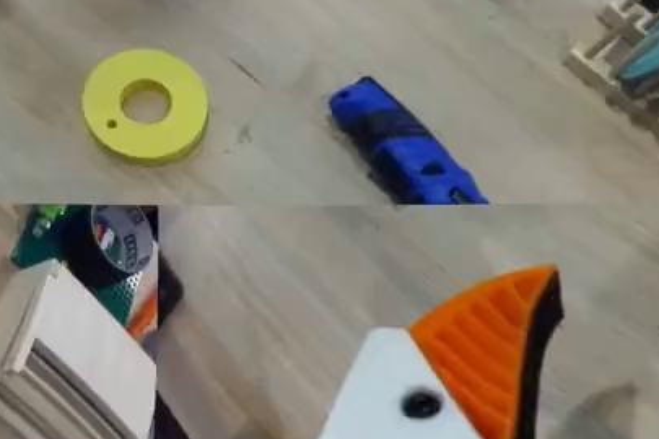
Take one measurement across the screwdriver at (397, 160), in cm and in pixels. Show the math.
Physical size ≈ 5.4 cm
Endpoints: (375, 181), (428, 131)
Apparent size = √((428 - 375)² + (181 - 131)²) = 73 px
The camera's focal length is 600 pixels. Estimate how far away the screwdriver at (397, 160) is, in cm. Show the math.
Depth = focal length · physical size / apparent size = 600 · 5.4 / 73 = 44.4 cm
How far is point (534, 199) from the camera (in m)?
0.49
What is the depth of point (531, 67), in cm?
53.1
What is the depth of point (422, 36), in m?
0.52
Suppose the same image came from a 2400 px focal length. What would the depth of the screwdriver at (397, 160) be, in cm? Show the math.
Depth = focal length · physical size / apparent size = 2400 · 5.4 / 73 = 177.5 cm
